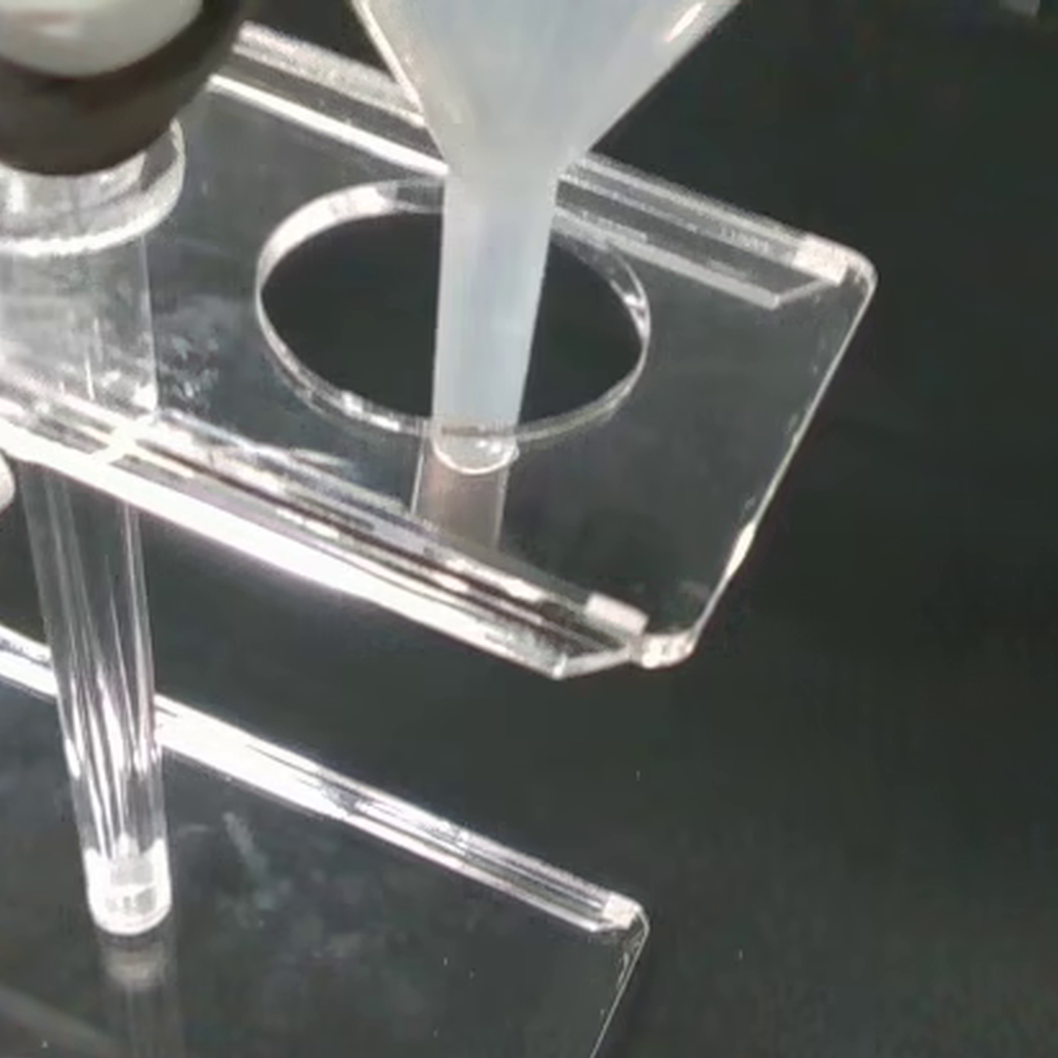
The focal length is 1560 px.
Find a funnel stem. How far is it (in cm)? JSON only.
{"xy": [489, 371], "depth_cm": 16.7}
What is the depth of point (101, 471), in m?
0.166
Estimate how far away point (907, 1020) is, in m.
0.341
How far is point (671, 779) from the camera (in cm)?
37.3
